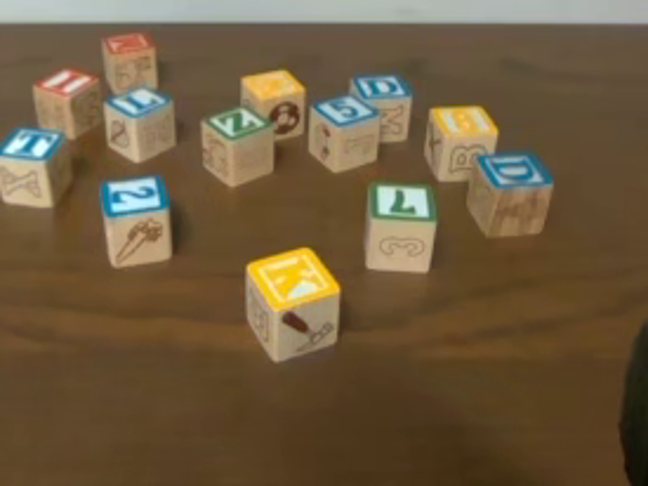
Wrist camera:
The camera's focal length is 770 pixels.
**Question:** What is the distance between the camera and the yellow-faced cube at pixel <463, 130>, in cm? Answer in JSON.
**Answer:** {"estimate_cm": 41.3}

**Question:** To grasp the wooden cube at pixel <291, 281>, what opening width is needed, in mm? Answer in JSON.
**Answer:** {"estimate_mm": 40}

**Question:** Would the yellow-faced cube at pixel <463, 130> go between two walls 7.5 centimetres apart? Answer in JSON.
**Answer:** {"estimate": true}

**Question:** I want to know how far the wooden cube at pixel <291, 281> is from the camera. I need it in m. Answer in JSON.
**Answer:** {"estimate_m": 0.310}

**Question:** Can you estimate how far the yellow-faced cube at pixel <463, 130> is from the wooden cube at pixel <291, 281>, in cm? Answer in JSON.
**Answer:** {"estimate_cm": 15.8}

